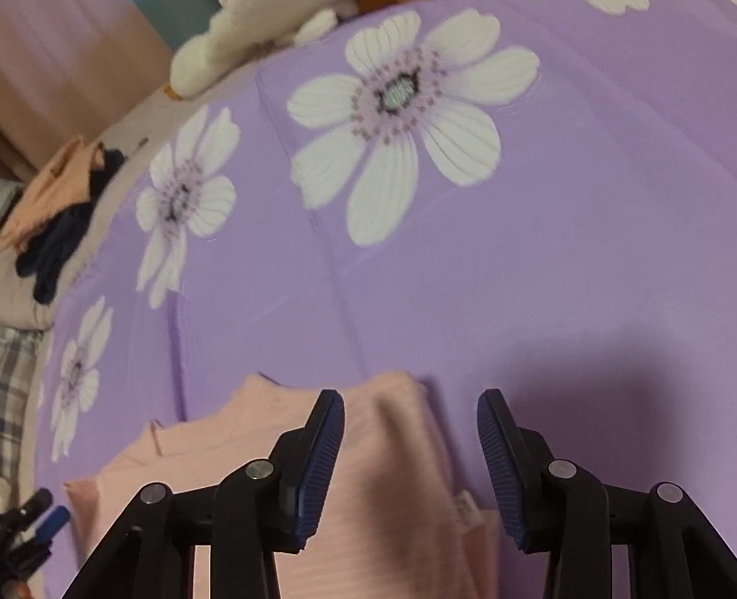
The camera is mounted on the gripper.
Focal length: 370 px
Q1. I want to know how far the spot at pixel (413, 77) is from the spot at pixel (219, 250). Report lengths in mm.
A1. approximately 232 millimetres

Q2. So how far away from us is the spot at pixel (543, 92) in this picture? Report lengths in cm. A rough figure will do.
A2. approximately 22 centimetres

